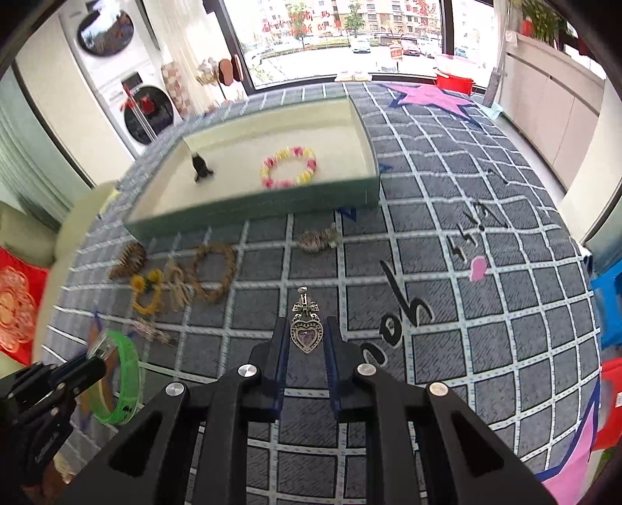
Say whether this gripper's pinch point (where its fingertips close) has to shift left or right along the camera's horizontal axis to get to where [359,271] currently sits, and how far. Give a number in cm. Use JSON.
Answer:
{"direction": "right", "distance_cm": 3.9}

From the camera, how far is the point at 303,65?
4.856 feet

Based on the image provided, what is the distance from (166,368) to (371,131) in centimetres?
35.0

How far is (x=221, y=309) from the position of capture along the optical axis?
0.589ft

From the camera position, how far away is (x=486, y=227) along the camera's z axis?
0.17 metres

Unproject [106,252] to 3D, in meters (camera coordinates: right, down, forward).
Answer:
(-0.295, -0.020, 0.266)

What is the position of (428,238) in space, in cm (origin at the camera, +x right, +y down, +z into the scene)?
(10.1, -2.2, 17.5)

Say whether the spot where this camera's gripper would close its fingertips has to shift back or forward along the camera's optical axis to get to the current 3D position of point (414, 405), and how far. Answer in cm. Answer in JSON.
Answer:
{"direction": "back", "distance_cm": 7.0}

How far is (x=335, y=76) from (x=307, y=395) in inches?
83.27

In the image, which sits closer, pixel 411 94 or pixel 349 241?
pixel 349 241

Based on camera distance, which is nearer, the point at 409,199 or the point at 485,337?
the point at 485,337

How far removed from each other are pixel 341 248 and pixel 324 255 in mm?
15

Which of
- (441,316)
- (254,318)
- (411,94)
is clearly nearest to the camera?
(441,316)

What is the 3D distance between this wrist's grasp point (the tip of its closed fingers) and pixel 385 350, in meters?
0.06

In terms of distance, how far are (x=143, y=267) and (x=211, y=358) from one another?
147 millimetres

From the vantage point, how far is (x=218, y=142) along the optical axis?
334 mm

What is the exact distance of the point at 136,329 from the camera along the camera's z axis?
0.19 meters

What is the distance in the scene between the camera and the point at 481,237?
163 mm

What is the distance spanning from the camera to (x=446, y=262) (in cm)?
16.1

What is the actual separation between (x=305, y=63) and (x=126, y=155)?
156.0 centimetres

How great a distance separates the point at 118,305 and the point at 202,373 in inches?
5.83

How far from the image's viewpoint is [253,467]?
0.11m

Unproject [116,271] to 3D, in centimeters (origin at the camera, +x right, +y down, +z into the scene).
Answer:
(-23.4, 0.8, 23.0)

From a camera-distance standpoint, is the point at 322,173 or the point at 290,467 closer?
the point at 290,467

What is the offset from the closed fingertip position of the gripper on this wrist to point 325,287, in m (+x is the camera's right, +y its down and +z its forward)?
(0.014, -0.021, 0.043)

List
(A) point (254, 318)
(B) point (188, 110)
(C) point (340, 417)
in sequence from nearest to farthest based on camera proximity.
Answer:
1. (C) point (340, 417)
2. (A) point (254, 318)
3. (B) point (188, 110)

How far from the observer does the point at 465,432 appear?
1.69 inches
